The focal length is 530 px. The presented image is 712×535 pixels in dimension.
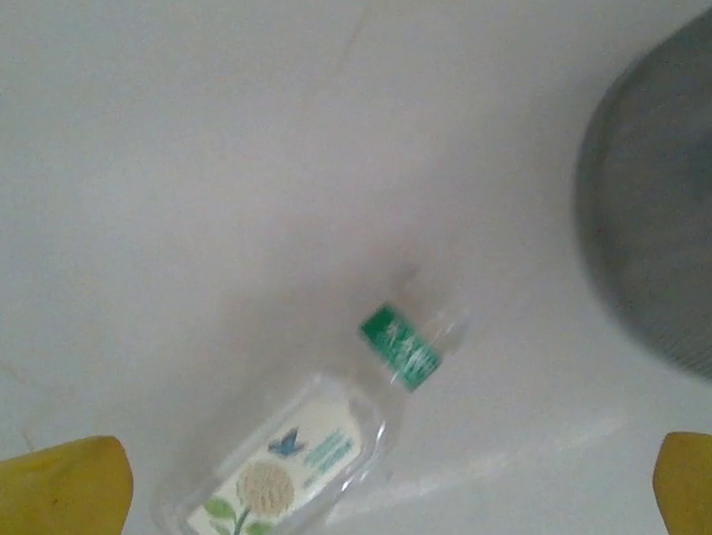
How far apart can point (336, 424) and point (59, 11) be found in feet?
0.776

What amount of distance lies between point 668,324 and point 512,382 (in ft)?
0.278

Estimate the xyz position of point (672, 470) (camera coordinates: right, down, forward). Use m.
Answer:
(0.054, 0.035, 0.086)

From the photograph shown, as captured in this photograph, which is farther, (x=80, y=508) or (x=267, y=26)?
(x=267, y=26)

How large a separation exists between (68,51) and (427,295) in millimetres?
216

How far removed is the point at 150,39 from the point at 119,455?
23.1cm

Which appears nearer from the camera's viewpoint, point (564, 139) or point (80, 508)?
point (80, 508)

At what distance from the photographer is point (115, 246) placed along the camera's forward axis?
10.38 inches

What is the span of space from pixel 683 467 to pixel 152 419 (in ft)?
0.805

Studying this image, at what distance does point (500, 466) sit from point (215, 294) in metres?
0.181

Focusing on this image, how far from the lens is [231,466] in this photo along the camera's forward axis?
218 millimetres

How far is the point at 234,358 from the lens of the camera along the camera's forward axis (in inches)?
10.66

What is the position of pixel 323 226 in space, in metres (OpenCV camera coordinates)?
(-0.017, -0.021, 0.274)

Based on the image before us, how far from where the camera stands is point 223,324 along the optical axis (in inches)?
10.63

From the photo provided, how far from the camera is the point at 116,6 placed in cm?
26.1

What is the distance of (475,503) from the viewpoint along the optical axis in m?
0.286

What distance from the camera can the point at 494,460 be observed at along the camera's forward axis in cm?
28.6

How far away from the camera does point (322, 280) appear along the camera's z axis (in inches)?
10.81

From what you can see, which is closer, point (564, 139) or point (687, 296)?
point (687, 296)

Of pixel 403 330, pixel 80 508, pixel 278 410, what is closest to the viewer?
pixel 80 508

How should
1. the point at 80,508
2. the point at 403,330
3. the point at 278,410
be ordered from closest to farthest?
the point at 80,508, the point at 403,330, the point at 278,410

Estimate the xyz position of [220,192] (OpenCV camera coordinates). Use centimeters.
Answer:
(-6.8, -3.8, 26.8)

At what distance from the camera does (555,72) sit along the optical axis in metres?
0.285
